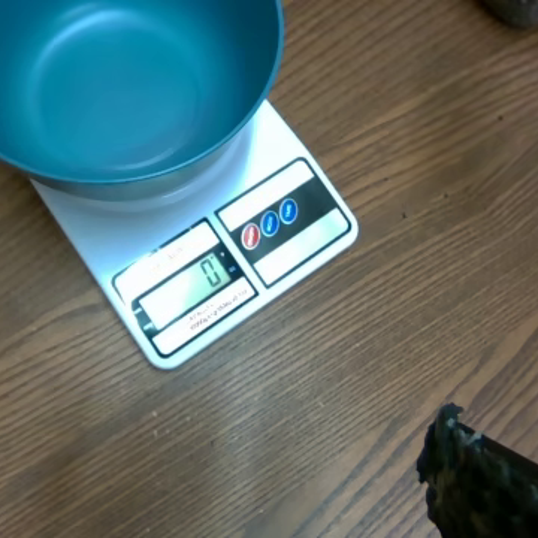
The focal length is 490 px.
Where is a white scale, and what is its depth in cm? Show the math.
Position in the image: (195, 253)
Endpoints: (98, 279), (300, 143)
Size in pixels = √((300 - 98)² + (279 - 143)²) = 244 px
Physical size ≈ 14.9 cm
Depth = focal length × physical size / size in pixels = 490 × 14.9 / 244 = 29.9 cm
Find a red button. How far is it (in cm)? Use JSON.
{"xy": [251, 232], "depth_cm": 29.0}
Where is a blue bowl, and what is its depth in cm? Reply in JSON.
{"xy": [102, 88], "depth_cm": 28.6}
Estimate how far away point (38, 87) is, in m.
0.28
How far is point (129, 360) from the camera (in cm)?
28.8
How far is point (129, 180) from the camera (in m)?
0.21
